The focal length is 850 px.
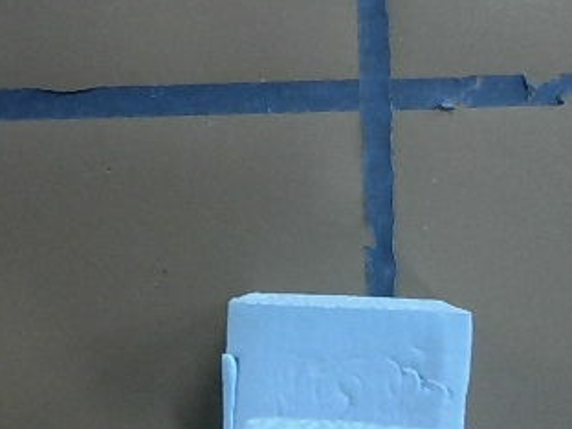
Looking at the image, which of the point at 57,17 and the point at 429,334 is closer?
the point at 429,334

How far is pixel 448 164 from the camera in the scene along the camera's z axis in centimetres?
26.0

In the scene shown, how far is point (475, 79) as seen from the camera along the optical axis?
261 mm

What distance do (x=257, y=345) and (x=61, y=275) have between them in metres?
0.082

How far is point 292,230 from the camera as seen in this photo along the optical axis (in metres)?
0.262

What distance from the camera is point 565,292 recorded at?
0.258m

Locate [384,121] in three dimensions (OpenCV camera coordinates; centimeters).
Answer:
(3.0, -2.9, 26.1)

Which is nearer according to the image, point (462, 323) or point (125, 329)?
point (462, 323)

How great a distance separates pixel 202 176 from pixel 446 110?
78 mm

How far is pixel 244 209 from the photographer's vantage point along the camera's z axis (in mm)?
262

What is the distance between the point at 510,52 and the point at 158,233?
0.122 m

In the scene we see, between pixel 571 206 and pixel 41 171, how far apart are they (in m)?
0.163

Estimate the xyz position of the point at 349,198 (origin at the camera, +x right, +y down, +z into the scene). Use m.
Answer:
(0.019, -0.005, 0.261)

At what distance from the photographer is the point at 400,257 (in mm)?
260

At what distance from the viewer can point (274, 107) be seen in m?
0.263

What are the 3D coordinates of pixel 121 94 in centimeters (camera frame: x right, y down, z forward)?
(-5.0, -3.7, 26.5)

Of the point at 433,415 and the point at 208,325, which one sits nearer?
the point at 433,415

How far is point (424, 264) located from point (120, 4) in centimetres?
12.3

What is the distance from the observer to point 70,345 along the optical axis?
0.263m

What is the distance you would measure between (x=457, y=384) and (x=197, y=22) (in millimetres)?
134

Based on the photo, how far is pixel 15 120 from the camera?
0.266 m
